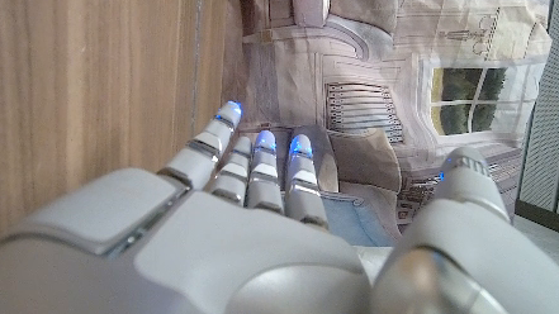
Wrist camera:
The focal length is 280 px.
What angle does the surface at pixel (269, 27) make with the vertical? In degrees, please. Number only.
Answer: 21
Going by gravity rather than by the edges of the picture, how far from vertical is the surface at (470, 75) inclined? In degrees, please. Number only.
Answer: 10
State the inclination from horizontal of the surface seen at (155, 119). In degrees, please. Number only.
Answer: 0
